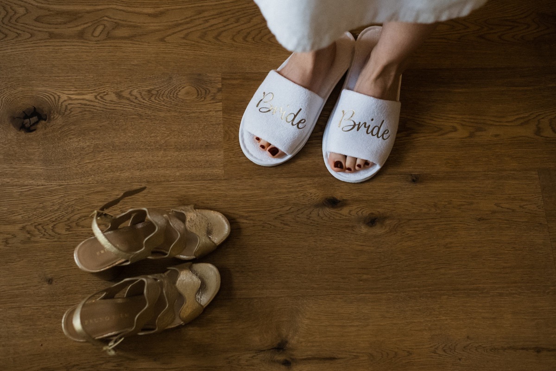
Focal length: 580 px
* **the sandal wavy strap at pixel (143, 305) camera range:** 89.0 cm
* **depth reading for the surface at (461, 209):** 97.9 cm
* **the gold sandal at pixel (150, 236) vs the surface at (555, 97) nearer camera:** the gold sandal at pixel (150, 236)
